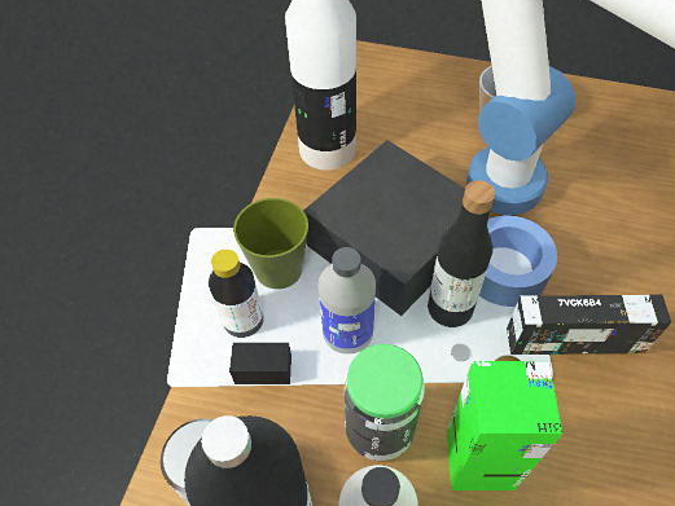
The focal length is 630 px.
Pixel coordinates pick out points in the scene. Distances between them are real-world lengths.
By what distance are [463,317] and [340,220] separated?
7.77 inches

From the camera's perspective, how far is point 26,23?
2.244 metres

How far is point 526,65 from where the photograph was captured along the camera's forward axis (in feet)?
2.415

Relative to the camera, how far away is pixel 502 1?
695mm

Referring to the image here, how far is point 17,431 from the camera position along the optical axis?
4.609 feet

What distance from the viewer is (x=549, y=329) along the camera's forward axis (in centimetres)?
71.4

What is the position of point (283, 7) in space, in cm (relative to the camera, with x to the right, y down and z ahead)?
(-19.3, -87.7, 227.5)

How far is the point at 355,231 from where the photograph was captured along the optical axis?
2.586 feet

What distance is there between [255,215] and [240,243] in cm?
6.2

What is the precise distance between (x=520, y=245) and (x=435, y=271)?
0.585ft

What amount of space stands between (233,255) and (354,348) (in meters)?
0.190

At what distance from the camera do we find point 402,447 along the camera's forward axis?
0.678 m

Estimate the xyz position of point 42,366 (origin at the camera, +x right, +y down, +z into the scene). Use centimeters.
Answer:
(-69.4, 26.9, 149.4)

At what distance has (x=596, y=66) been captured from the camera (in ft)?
6.767

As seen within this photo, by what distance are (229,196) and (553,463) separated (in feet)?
4.194

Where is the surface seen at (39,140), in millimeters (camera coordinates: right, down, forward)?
(-889, -336, 1920)

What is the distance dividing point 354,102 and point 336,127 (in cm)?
4.2

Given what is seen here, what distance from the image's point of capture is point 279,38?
2176 millimetres
